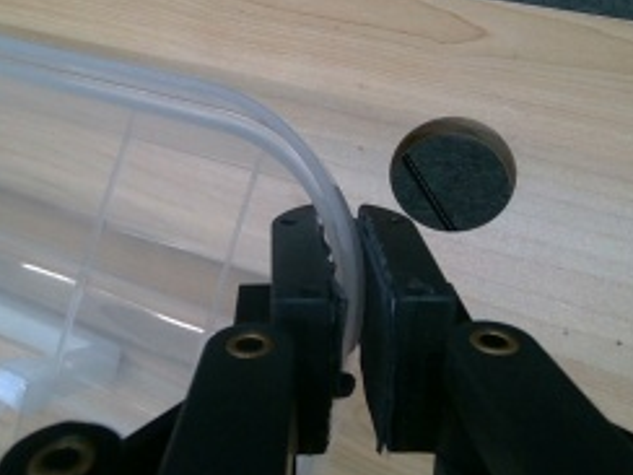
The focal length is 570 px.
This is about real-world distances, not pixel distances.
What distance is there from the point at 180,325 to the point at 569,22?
0.209m

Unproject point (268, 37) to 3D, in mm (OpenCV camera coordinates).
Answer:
(-23, -95, 264)

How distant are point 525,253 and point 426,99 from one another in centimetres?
7.6

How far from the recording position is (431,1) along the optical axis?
255 mm

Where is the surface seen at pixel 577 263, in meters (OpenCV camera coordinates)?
(0.097, 0.009, 0.216)

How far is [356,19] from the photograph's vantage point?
259 mm

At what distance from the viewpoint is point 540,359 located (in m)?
0.069

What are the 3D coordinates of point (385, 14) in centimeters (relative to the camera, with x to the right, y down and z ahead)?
(3.1, -10.3, 25.7)

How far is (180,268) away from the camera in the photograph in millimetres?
239

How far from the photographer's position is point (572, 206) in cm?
22.1

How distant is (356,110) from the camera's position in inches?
9.71

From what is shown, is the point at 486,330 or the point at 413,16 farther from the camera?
the point at 413,16

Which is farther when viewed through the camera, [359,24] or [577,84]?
[359,24]

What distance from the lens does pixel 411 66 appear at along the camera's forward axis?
0.248 metres

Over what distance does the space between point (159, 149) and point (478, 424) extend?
222mm

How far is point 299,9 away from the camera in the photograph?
0.871 ft

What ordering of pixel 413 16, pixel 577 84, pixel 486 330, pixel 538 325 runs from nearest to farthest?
pixel 486 330, pixel 538 325, pixel 577 84, pixel 413 16

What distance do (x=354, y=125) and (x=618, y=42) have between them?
114 millimetres

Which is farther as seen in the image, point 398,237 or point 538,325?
point 538,325

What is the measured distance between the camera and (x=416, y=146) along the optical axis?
0.246 metres

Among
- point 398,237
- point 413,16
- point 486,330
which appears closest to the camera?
point 486,330

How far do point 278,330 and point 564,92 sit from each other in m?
0.205
